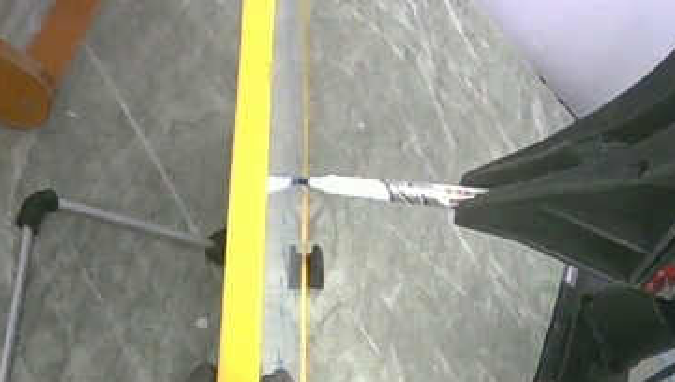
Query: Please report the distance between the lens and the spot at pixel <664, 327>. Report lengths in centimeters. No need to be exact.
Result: 59 cm
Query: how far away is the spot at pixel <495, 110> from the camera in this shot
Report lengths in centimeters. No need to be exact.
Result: 71 cm
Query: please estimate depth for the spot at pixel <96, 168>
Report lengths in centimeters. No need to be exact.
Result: 41 cm
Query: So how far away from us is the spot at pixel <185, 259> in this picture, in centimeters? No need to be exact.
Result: 42 cm
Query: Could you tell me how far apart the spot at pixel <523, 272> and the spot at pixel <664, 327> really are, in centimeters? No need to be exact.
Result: 11 cm
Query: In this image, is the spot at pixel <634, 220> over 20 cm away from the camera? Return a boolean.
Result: true
